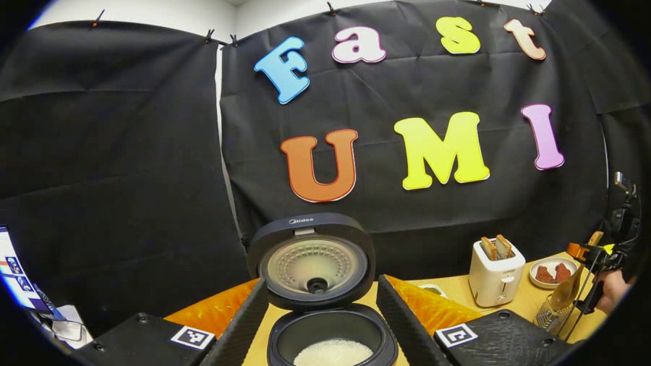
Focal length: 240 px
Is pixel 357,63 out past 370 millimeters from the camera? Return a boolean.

True

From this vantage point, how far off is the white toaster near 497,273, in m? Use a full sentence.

The white toaster near 497,273 appears at a camera distance of 0.381 meters.

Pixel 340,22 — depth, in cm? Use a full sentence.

Along the camera's viewing axis, pixel 340,22 is 80.5 centimeters out.

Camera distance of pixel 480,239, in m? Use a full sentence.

Pixel 480,239 is at a depth of 0.687 meters.

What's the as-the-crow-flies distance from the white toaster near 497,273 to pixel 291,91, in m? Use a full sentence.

Taking depth into account, the white toaster near 497,273 and pixel 291,91 are 1.002 meters apart.

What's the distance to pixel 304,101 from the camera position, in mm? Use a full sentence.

Pixel 304,101 appears at a camera distance of 888 millimeters.

